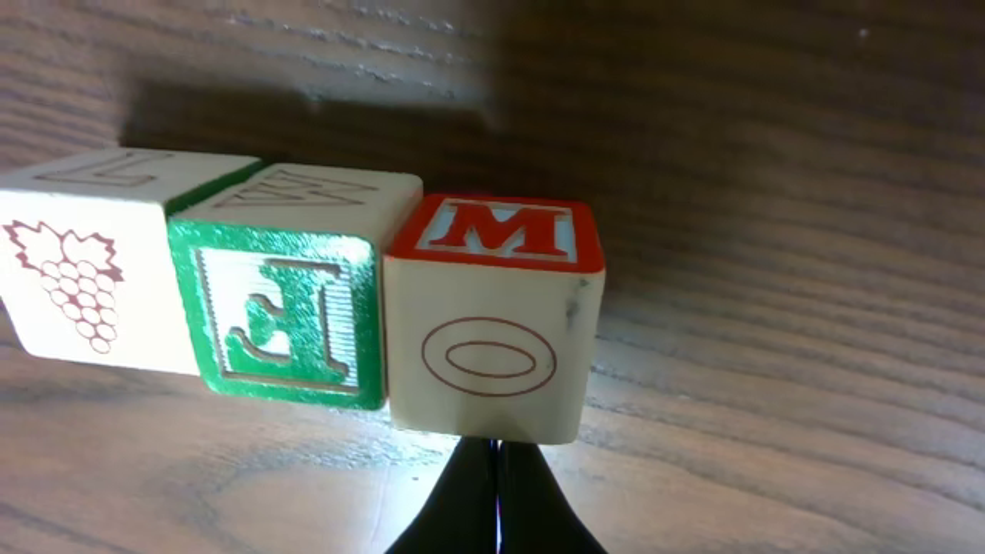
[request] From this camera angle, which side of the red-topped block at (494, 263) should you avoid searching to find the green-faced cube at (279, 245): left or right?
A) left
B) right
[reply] B
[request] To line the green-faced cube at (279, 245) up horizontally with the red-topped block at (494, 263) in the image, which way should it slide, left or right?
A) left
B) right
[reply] B
